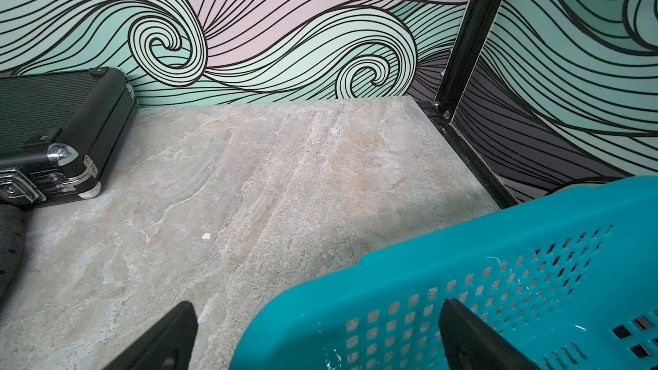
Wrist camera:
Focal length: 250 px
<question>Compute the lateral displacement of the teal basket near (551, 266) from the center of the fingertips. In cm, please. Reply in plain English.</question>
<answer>Lining my fingers up with the teal basket near (551, 266) takes a sideways move of 14.6 cm right.</answer>
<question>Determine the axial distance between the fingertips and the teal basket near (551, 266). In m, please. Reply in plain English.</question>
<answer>The fingertips would draw even with the teal basket near (551, 266) after a forward move of 0.049 m.</answer>
